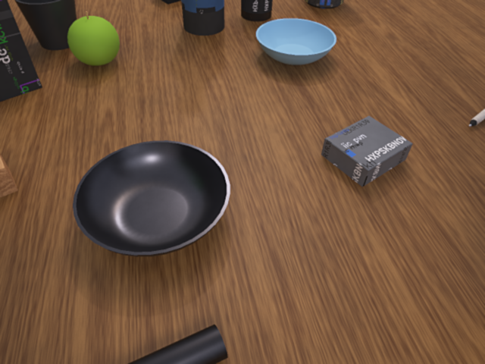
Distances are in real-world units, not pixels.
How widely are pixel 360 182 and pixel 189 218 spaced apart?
19.5 centimetres

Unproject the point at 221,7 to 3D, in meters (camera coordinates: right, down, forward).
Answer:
(-0.036, -0.306, 0.674)

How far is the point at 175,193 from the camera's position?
419 mm

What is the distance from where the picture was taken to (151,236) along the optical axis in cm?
37.8

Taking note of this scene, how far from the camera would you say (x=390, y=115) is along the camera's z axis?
0.534 m

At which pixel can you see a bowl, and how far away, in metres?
(295, 40), 0.668 metres

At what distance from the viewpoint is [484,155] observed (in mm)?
479

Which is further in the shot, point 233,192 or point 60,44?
point 60,44

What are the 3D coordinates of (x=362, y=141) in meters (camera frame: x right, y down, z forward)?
(0.141, -0.048, 0.451)

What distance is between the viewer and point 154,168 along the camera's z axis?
1.422ft

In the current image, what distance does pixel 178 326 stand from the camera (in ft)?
1.053

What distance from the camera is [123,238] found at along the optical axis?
1.223 feet

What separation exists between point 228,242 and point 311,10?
58.9 centimetres

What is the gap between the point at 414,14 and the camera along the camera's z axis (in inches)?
30.56

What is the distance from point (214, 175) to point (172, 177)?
5.2 centimetres

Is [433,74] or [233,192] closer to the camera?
[233,192]

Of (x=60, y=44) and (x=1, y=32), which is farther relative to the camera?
(x=60, y=44)

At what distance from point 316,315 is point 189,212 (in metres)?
0.160
